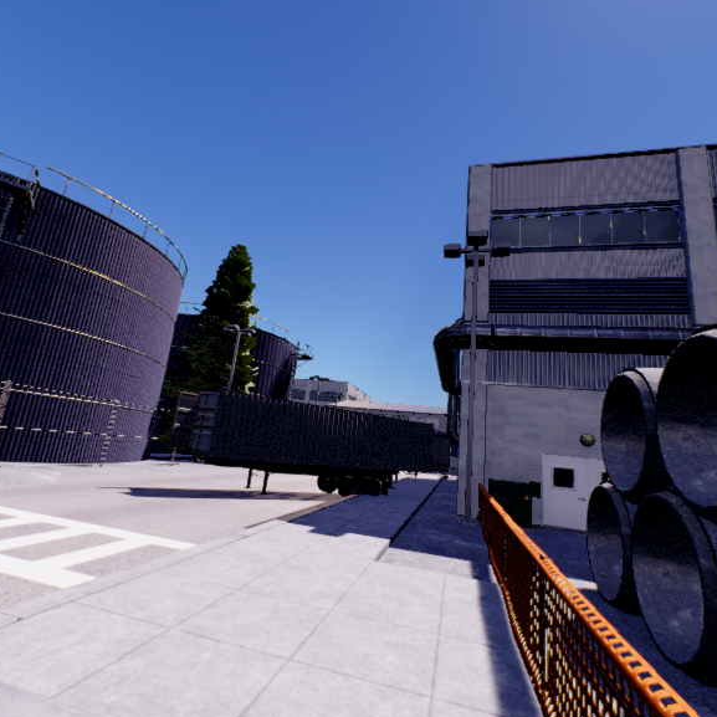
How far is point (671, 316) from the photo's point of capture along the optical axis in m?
15.1

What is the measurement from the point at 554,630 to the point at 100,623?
4.09m

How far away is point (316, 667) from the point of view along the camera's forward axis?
3477mm

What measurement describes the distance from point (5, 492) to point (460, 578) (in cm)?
1211

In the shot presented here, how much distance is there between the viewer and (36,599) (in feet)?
13.4

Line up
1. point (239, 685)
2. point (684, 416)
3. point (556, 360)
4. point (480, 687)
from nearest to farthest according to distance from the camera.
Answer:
point (239, 685) < point (480, 687) < point (684, 416) < point (556, 360)

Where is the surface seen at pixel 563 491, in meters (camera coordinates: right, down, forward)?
(7.39, 4.81, 14.60)

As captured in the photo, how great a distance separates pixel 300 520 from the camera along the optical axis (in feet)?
33.1

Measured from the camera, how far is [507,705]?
3273 millimetres

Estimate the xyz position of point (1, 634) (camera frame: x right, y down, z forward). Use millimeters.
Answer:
(-3114, 2407, 3408)

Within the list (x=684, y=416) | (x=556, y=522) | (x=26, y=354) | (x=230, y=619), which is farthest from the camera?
(x=26, y=354)

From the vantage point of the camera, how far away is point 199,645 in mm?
3611

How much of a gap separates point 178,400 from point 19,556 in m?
9.39

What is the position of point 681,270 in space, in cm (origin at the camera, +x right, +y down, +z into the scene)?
(1223, -334, 1536)

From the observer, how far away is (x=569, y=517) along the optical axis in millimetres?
14358

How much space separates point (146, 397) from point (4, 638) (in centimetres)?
2219

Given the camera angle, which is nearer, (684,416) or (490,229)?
(684,416)

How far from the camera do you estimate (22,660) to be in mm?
3084

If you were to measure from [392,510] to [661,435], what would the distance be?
32.3 feet

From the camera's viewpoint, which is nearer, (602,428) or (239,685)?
(239,685)

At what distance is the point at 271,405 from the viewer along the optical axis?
15496mm

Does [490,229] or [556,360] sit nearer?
[556,360]

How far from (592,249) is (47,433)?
2476cm
